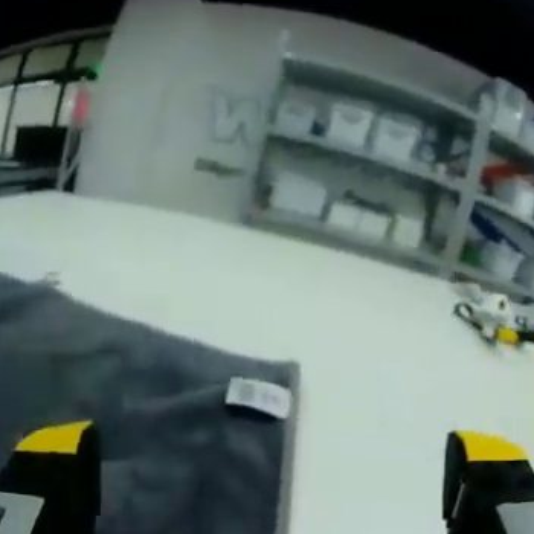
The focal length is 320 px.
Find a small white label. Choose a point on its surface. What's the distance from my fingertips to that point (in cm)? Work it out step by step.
Where the fingertips would meet: at (290, 418), depth ≈ 12.8 cm
Small white label: at (258, 397), depth ≈ 25.3 cm
Forward = object depth - fingertip depth = 25.3 - 12.8 = 12.5 cm
Right of the fingertips ≈ -1.6 cm
Down from the fingertips ≈ 3.5 cm
Straight-line distance = √(forward² + right² + down²) = √(12.5² + (-1.6)² + 3.5²) = 13.1 cm
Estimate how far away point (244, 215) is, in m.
2.60
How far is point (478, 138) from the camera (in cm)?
184.5
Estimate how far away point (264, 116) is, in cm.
201.0
